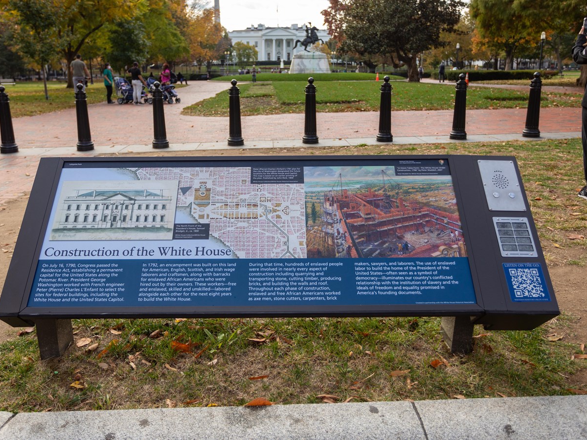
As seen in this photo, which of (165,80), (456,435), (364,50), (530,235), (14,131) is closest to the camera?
(456,435)

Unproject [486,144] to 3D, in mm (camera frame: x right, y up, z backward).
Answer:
(3494, 1357, -10109)

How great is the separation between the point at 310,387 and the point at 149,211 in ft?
4.18

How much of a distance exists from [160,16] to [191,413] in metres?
44.0

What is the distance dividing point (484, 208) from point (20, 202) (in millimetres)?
6054

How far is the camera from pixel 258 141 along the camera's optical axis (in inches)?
440

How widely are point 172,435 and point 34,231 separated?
130 cm

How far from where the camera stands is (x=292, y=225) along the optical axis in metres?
2.93

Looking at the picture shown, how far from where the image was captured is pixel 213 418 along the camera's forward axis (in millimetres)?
2553

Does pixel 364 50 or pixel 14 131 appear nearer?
pixel 14 131

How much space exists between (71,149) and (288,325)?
8.83m

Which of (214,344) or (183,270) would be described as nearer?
(183,270)

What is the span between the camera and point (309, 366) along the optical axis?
3.17 metres

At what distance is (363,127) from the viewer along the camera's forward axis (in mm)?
13206

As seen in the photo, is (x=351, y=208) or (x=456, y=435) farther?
(x=351, y=208)

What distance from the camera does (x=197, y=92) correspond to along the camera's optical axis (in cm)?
3320

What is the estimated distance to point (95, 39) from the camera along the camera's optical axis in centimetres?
3373

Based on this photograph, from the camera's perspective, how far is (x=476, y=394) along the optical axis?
9.44 ft

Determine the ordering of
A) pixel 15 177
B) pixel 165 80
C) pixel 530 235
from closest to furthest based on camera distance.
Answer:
pixel 530 235 → pixel 15 177 → pixel 165 80

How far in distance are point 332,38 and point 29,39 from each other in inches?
1899

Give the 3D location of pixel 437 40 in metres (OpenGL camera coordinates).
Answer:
(11.01, 13.76, -42.89)

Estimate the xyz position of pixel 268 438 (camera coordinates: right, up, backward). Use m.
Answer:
(-0.11, -0.95, -2.42)

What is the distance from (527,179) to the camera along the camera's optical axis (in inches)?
291
